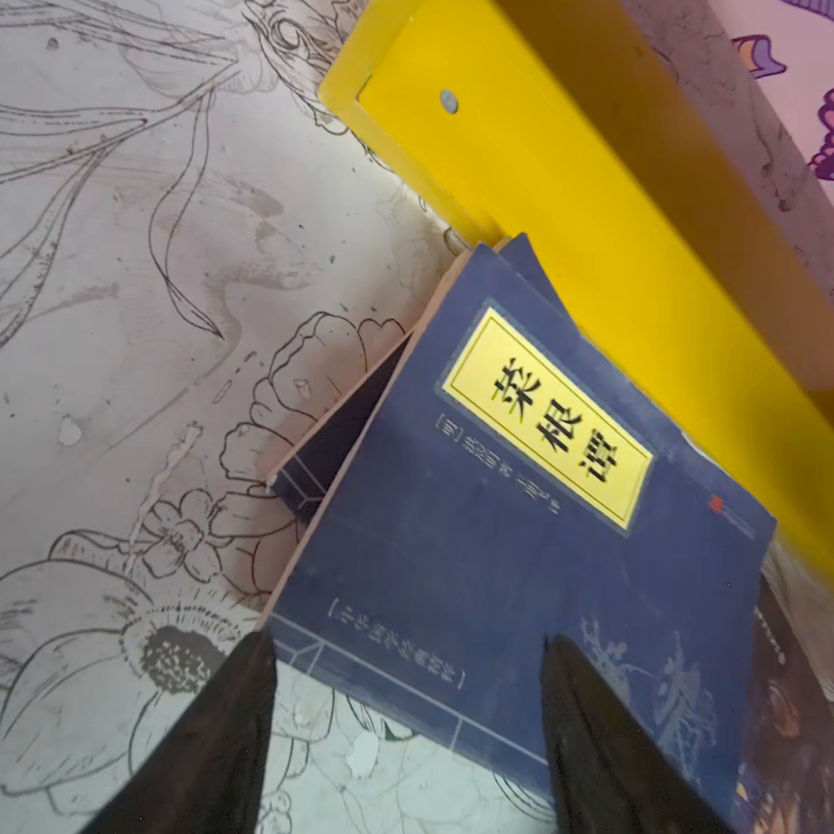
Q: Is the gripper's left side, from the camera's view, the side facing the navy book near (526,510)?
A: no
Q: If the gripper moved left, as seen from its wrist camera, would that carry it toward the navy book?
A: no
